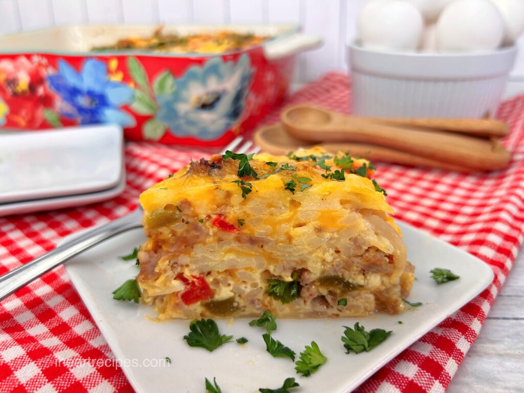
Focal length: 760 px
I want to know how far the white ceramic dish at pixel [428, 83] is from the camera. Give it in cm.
40.1 centimetres
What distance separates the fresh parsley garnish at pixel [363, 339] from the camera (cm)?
22.9 centimetres
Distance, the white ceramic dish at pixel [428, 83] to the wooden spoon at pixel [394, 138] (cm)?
4.2 centimetres
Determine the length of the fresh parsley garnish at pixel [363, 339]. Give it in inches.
0.6 inches
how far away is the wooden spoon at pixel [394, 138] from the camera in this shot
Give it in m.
0.382 metres
